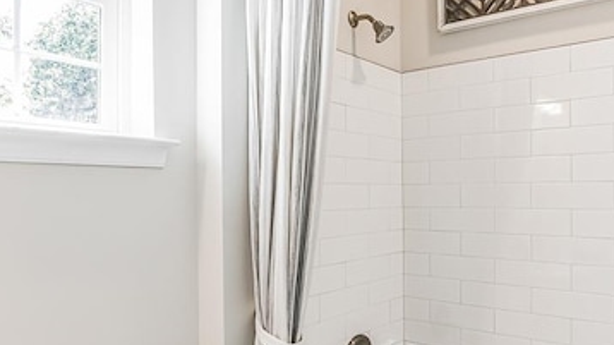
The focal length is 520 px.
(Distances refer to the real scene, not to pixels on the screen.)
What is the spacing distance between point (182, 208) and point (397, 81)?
1.09 meters

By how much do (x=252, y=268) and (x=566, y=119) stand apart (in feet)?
3.85

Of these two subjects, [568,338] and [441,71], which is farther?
[441,71]

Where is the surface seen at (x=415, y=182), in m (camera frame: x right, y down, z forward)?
(0.46, 0.04, 2.12)

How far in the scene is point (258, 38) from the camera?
4.93 feet

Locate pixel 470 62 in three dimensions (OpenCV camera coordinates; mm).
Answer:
(641, -426, 1977)

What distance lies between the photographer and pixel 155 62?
146 cm

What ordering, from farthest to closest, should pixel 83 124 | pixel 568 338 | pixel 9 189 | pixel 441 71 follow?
1. pixel 441 71
2. pixel 568 338
3. pixel 83 124
4. pixel 9 189

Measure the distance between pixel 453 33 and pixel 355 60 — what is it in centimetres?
42

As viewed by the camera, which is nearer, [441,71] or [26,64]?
[26,64]

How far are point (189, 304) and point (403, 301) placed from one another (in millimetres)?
989

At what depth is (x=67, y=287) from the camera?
4.24ft

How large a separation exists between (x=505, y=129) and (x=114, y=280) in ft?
4.55

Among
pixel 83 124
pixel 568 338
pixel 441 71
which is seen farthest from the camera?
pixel 441 71

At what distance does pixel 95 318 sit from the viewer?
133 centimetres

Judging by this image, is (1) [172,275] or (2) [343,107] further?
(2) [343,107]

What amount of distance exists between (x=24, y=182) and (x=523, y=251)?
154 cm

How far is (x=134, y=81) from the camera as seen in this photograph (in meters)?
1.50

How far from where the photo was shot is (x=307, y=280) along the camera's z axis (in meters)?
1.43

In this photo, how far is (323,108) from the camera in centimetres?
143

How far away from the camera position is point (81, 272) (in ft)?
4.31

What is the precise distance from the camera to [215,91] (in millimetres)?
1495

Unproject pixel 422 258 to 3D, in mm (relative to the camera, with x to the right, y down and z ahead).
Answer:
(483, 355, 2093)
